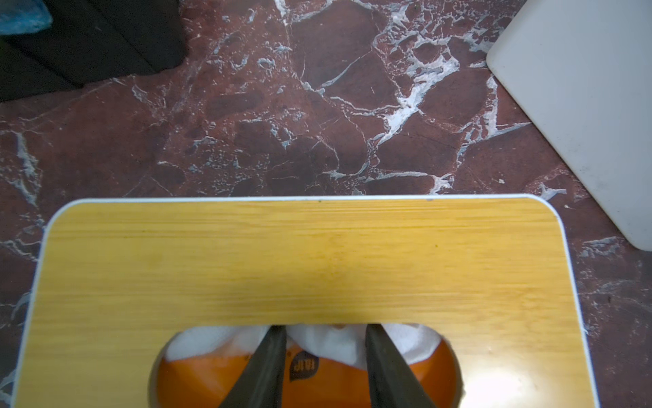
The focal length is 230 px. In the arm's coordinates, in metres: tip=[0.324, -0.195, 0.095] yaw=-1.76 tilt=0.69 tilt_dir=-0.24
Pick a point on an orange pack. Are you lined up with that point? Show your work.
Orange pack: pixel (338, 385)
Spot straight below the gripper: (325, 332)
Gap right in the picture ≈ 0.006 m
Gap up in the picture ≈ -0.020 m
Picture right, in the arm's axes = (cos(yaw), sin(yaw)) = (cos(-1.76), sin(-1.76)) = (-0.188, -0.982)
Picture up, in the arm's axes = (-sin(yaw), cos(yaw)) = (0.982, -0.188)
Move = gap right × picture right + gap up × picture up = 0.006 × (-0.188, -0.982) + (-0.020) × (0.982, -0.188) = (-0.021, -0.002) m
New position = tip + move = (0.324, -0.195) + (-0.021, -0.002) = (0.303, -0.197) m
Length of the move = √((-0.021)² + (-0.002)²) = 0.021 m
Lined up (within 0.02 m)? 0.021 ≥ 0.02, so no
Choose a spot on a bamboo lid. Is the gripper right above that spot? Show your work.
Bamboo lid: pixel (303, 254)
Spot straight below the gripper: (325, 332)
Gap right in the picture ≈ -0.009 m
Gap up in the picture ≈ 0.030 m
Picture right, in the arm's axes = (cos(yaw), sin(yaw)) = (cos(-1.76), sin(-1.76)) = (-0.188, -0.982)
Picture up, in the arm's axes = (-sin(yaw), cos(yaw)) = (0.982, -0.188)
Move = gap right × picture right + gap up × picture up = -0.009 × (-0.188, -0.982) + 0.030 × (0.982, -0.188) = (0.031, 0.003) m
New position = tip + move = (0.324, -0.195) + (0.031, 0.003) = (0.355, -0.192) m
Length of the move = √(0.031² + 0.003²) = 0.031 m
Lined up (within 0.02 m)? 0.031 ≥ 0.02, so no
